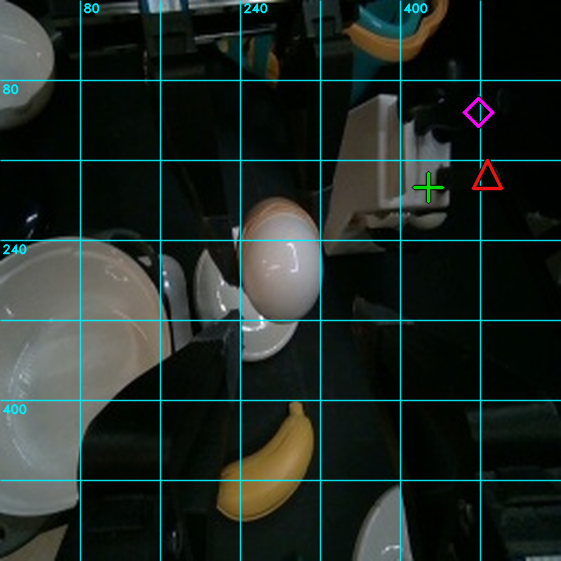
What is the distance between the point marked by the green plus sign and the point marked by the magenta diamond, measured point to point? about 0.061m
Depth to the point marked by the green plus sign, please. about 0.282m
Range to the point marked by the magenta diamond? about 0.228m
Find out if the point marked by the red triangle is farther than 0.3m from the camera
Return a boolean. false
